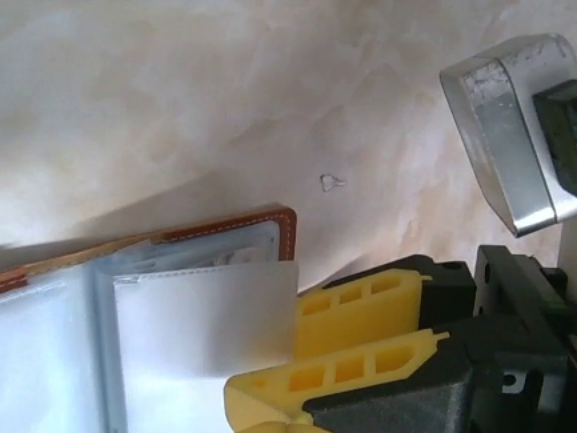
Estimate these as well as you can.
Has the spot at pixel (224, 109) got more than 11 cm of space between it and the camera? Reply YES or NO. YES
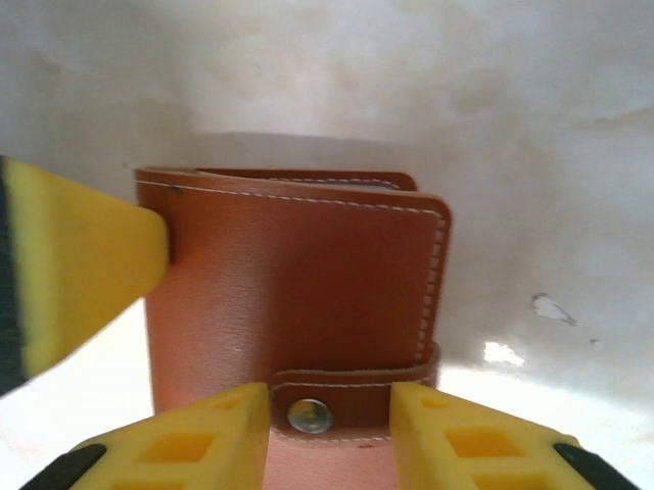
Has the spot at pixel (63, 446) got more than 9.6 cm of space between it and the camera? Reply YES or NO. YES
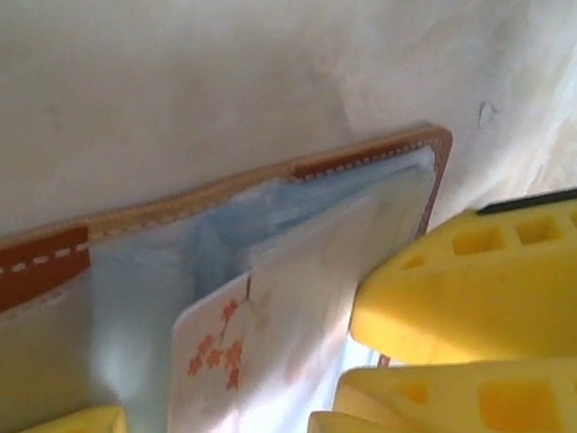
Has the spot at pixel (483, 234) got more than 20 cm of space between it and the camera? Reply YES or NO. NO
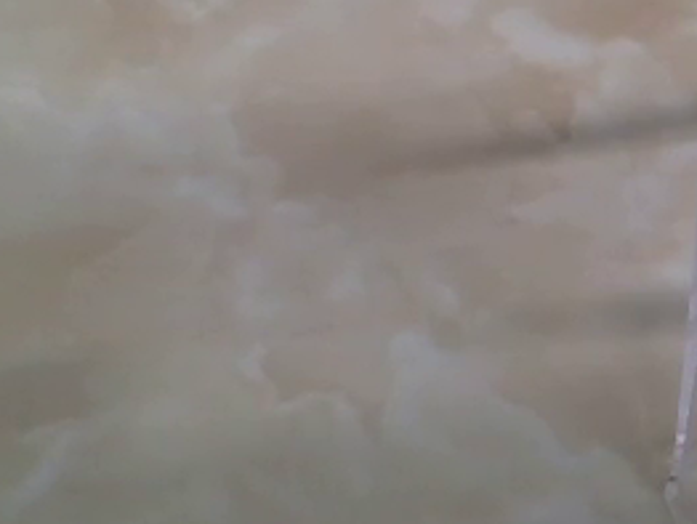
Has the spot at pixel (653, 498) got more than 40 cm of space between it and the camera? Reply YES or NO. NO
